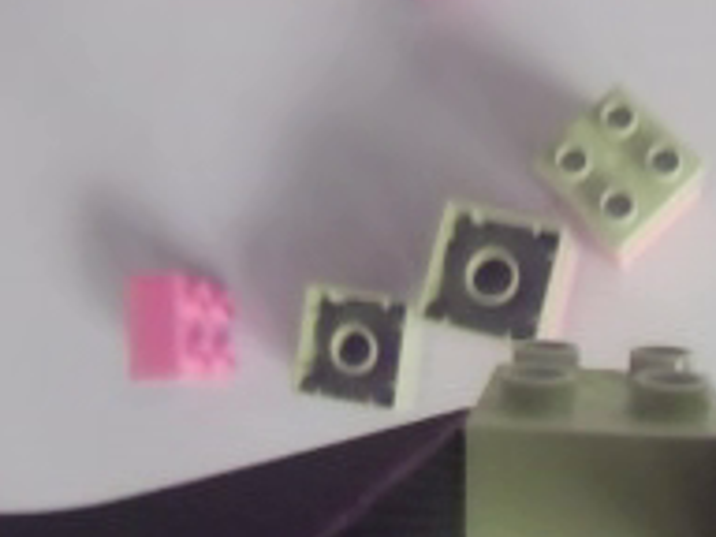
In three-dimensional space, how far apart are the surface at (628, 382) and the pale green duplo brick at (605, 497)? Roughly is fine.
~0.02 meters
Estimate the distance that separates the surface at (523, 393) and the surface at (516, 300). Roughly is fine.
~0.11 meters
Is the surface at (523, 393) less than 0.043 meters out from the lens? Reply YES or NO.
NO
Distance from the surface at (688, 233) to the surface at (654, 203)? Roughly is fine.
~0.04 meters
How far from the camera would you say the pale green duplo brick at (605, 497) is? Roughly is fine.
~0.09 meters
